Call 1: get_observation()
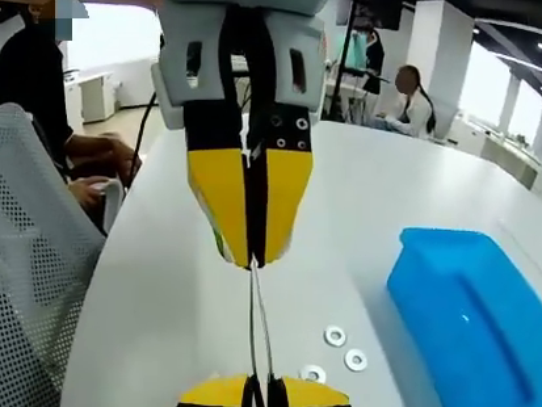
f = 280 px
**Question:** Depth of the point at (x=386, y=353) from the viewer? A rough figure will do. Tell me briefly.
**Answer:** Looks like 0.15 m.

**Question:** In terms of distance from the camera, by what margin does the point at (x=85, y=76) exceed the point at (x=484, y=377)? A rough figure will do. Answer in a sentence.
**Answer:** The point at (x=85, y=76) is farther by 3.30 m.

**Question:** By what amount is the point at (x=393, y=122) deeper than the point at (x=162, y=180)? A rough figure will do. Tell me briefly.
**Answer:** Just about 1.68 m.

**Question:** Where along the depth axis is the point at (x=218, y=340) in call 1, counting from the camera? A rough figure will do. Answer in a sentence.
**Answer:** I'd estimate 0.15 m.

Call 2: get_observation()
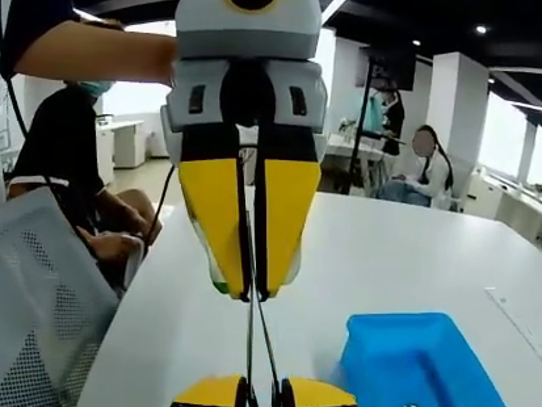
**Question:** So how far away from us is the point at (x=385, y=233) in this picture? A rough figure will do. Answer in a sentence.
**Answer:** That's 0.55 m.

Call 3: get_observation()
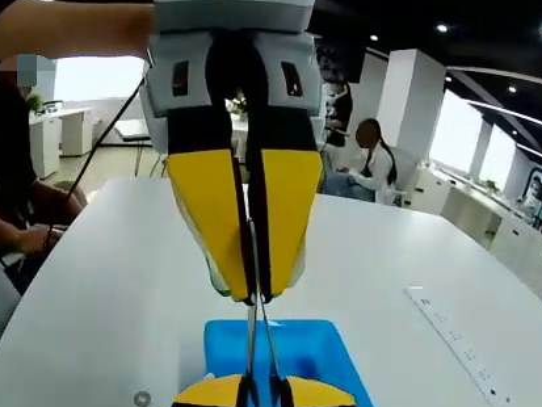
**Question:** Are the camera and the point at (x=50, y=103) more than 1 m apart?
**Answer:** Yes

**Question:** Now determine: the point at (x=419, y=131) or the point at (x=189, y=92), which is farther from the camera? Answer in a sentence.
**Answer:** My answer is the point at (x=419, y=131).

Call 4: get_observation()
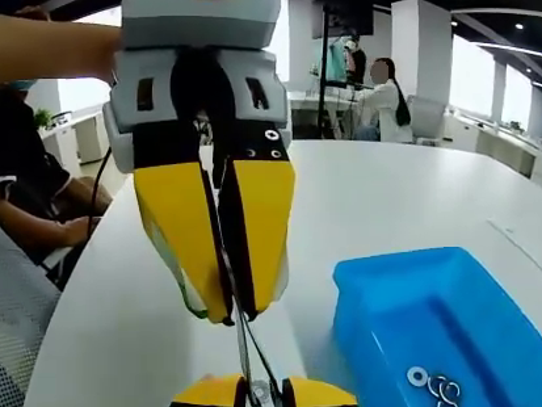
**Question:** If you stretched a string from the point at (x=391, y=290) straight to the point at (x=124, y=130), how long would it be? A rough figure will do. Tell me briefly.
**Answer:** About 0.19 m, straight-line.

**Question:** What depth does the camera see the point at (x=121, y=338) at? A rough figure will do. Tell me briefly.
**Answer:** 0.17 m, roughly.

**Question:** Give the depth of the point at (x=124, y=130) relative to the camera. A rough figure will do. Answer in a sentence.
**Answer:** That's 0.09 m.

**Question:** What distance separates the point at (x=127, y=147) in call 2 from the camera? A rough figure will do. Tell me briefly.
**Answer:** Somewhere near 3.68 m.

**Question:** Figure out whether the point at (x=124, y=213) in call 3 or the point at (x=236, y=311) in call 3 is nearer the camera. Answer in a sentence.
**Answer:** I'd say the point at (x=236, y=311) in call 3.

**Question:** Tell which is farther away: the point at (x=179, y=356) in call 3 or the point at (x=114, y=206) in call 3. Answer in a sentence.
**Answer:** The point at (x=114, y=206) in call 3 is further away.

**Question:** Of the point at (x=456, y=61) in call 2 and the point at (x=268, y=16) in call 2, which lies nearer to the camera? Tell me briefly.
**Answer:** The point at (x=268, y=16) in call 2, I think.

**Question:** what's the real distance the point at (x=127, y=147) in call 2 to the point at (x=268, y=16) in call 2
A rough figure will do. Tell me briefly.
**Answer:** Around 4.20 m, point to point.

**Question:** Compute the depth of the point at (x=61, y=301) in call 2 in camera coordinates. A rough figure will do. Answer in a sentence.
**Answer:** Its depth is about 0.21 m.

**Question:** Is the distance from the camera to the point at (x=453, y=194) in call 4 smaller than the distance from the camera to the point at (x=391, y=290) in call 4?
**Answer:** No

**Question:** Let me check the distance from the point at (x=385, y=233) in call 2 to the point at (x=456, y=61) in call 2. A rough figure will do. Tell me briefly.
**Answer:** roughly 4.20 m

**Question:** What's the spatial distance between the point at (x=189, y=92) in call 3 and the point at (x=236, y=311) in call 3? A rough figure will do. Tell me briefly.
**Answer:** Best guess: 0.26 m.

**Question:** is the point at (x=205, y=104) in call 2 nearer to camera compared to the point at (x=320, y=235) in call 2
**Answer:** Yes

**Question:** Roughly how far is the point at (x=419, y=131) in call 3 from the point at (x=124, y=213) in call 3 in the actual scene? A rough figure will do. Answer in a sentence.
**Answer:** My estimate is 4.39 m.

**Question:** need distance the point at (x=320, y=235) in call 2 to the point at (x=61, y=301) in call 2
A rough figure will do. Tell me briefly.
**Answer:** Around 0.42 m, point to point.

